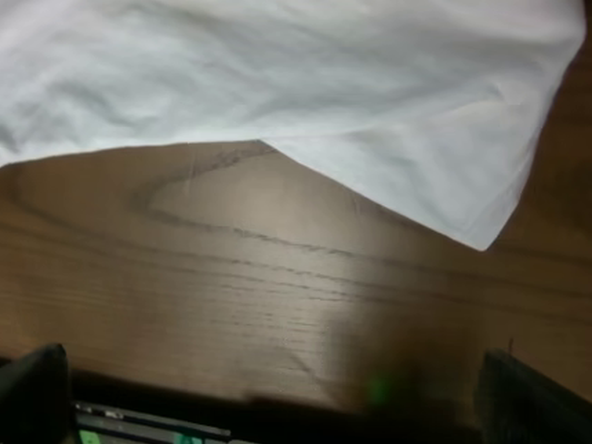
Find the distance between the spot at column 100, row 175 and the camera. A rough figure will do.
It's 0.27 meters away.
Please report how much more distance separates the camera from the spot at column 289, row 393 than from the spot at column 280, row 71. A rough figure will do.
My estimate is 0.09 meters.
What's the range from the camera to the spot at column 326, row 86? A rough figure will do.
About 0.22 meters from the camera.
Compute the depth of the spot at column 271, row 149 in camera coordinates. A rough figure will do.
It's about 0.24 meters away.
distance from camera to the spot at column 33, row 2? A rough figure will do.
About 0.23 meters.
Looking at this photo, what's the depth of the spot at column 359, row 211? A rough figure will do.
Around 0.25 meters.
